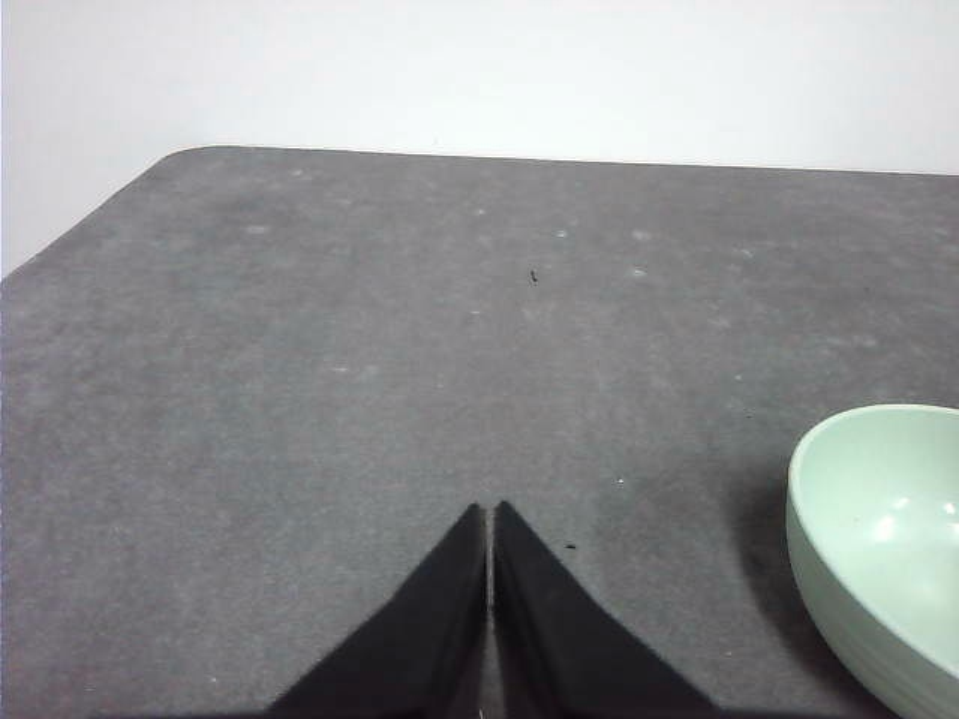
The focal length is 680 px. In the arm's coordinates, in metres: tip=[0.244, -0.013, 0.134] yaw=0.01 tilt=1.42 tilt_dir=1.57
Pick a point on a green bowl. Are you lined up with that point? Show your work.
Green bowl: at (884, 547)
Spot straight below the gripper: below the picture
Offset right in the picture ≈ 0.160 m
Offset up in the picture ≈ 0.108 m
Picture right, in the arm's axes = (cos(yaw), sin(yaw)) = (cos(0.01), sin(0.01)) = (1.000, 0.010)
Picture up, in the arm's axes = (-sin(yaw), cos(yaw)) = (-0.010, 1.000)
Move = offset right × picture right + offset up × picture up = 0.160 × (1.000, 0.010) + 0.108 × (-0.010, 1.000) = (0.159, 0.110) m
New position = tip + move = (0.244, -0.013) + (0.159, 0.110) = (0.403, 0.097) m
Length of the move = √(0.159² + 0.110²) = 0.193 m
Lined up (within 0.02 m)? 0.193 ≥ 0.02, so no
